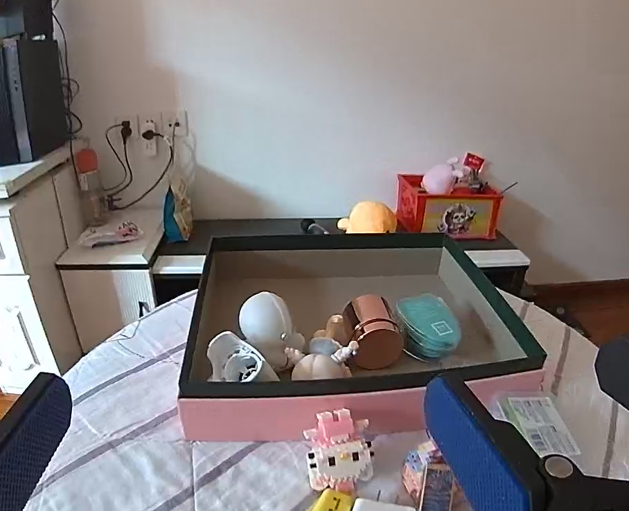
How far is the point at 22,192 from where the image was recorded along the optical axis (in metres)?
0.92

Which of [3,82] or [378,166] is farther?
[378,166]

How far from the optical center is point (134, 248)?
1161 millimetres

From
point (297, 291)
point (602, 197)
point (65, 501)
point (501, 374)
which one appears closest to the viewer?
point (65, 501)

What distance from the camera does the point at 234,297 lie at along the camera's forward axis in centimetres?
45.0

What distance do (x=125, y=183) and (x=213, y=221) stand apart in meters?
0.35

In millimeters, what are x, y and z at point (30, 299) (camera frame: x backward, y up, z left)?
(-963, -123, 760)

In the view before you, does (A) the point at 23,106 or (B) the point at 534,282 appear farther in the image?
(B) the point at 534,282

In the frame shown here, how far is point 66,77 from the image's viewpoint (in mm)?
1197

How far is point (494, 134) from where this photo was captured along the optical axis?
1.48 metres

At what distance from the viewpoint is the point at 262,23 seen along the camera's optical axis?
4.049 feet

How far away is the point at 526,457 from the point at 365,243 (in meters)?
0.42

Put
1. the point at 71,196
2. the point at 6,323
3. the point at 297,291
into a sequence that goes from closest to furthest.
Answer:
the point at 297,291 → the point at 6,323 → the point at 71,196

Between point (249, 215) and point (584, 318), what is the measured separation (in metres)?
1.56

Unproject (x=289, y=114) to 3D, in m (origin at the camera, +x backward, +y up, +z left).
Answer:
(-1.371, 0.471, 0.073)

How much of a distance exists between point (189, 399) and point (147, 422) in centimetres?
5.9

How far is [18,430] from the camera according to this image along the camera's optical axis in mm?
69

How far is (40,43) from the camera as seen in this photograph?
0.97 meters

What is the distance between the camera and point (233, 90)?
1314 millimetres

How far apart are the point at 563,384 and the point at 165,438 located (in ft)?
1.15

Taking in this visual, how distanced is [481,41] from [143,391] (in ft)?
5.07

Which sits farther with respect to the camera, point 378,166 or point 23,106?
point 378,166

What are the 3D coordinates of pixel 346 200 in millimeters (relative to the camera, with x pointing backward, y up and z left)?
(-1521, 196, -115)
